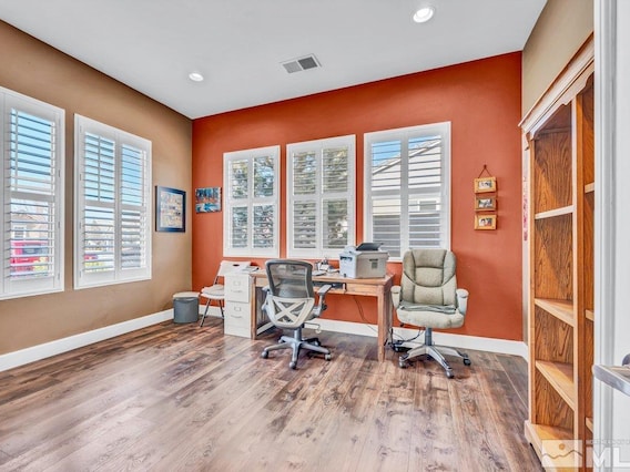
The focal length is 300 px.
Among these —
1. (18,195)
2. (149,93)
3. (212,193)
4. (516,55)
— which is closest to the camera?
(18,195)

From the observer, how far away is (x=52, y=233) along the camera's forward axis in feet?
9.33

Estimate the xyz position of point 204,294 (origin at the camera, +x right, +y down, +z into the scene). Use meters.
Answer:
(-1.47, 0.77, 3.93)

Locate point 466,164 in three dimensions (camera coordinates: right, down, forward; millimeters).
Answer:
(1625, -772, 3317)

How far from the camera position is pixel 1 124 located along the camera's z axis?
2480 millimetres

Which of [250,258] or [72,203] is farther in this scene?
[250,258]

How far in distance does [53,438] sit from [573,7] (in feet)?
14.0

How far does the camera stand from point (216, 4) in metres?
2.41

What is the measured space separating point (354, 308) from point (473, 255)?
1454mm

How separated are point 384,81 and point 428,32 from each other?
0.84m

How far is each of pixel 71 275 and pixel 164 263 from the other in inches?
48.1

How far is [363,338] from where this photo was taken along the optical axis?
3.58 meters

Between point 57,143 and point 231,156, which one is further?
point 231,156

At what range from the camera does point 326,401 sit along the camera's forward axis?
7.20 ft

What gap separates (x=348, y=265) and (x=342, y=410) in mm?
1430

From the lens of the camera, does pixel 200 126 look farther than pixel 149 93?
Yes

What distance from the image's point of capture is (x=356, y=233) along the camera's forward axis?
3730 mm

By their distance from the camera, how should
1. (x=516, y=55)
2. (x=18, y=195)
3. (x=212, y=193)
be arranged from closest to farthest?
1. (x=18, y=195)
2. (x=516, y=55)
3. (x=212, y=193)

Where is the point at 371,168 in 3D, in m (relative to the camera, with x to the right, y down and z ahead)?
(0.67, -0.82, 3.69)

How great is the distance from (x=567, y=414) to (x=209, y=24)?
3781mm

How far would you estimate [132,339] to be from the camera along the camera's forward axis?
11.0 ft

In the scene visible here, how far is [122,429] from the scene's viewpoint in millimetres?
1807

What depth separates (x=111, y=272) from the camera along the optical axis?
135 inches
